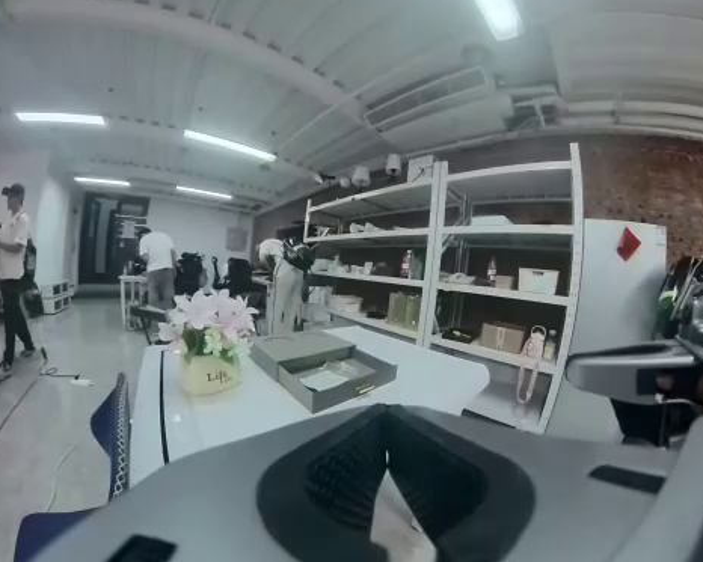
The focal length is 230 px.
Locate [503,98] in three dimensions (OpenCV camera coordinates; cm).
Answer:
(116.1, -150.7, 133.4)

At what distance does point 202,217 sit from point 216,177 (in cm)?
151.6

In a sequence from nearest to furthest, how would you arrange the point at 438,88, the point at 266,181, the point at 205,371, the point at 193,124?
the point at 205,371 → the point at 438,88 → the point at 193,124 → the point at 266,181

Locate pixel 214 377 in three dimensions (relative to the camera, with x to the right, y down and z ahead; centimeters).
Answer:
(-25.6, 17.3, 37.5)

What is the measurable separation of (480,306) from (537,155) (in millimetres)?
1556

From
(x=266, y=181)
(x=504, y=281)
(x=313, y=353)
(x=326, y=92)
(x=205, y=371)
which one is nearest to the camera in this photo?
(x=205, y=371)

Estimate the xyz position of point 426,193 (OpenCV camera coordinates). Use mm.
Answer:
(679, -826, 1992)

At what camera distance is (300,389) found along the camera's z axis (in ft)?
1.270

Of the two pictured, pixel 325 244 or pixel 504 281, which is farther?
pixel 325 244

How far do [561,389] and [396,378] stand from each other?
4.455 ft

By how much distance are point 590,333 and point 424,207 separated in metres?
1.969

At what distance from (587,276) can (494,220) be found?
27.62 inches

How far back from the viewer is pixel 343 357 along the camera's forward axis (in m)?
0.601

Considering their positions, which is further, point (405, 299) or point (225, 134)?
point (225, 134)

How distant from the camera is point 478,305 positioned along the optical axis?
1.917 metres

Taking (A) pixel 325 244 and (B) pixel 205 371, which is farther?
(A) pixel 325 244

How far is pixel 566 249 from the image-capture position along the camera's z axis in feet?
4.508

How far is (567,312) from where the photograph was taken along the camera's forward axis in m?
0.989

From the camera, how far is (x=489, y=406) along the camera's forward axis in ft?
4.324

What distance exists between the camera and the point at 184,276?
12.777 ft

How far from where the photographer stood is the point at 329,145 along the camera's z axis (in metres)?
3.193

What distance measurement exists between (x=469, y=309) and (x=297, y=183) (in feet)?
14.181

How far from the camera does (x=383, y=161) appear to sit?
3.005 m
